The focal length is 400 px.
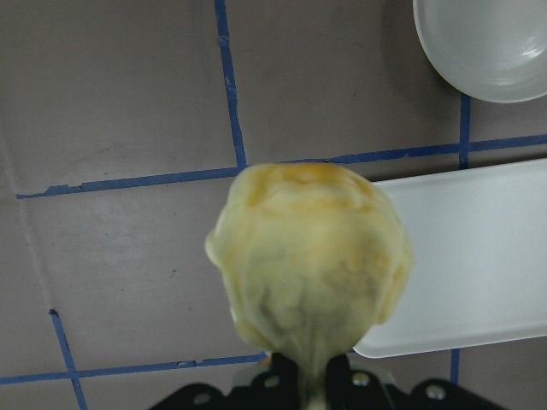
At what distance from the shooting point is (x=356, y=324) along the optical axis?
14.1 centimetres

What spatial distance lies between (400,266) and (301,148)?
271 millimetres

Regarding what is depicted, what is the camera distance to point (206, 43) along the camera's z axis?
391mm

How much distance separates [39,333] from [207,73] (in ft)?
1.23

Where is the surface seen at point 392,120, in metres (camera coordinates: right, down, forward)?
(0.122, -0.088, 0.414)

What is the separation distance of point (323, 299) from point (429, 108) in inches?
13.16

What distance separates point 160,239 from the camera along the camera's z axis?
0.45 m

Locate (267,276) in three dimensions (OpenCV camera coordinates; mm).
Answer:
(-3, 26, 144)

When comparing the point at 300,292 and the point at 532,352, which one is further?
the point at 532,352

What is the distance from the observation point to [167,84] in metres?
0.40

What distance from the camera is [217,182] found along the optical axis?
16.98 inches

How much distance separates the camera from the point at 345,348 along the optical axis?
0.14 metres

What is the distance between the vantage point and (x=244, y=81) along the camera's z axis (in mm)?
401

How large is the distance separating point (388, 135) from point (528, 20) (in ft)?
0.56

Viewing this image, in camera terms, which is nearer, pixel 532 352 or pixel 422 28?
pixel 422 28

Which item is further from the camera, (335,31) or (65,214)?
(65,214)

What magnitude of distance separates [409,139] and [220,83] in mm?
205

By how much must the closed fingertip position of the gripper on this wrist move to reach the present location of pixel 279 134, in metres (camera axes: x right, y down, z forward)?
(-0.008, -0.132, 0.257)

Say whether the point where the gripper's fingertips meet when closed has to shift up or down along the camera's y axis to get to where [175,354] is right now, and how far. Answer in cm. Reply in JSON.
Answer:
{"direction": "down", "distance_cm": 12.9}

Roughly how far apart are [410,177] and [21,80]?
415 mm

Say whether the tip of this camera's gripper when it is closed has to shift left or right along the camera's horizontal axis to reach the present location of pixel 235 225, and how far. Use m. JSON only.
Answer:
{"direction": "left", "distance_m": 0.028}

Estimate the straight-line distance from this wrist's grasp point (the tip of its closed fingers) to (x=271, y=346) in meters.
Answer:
0.03

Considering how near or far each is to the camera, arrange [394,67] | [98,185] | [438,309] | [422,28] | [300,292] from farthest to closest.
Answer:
[438,309], [98,185], [394,67], [422,28], [300,292]

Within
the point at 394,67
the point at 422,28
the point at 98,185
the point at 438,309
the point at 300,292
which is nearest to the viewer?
the point at 300,292

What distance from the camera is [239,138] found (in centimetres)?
41.8

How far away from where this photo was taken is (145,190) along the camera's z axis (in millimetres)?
433

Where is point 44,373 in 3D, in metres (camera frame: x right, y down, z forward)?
(-0.293, 0.215, 0.503)
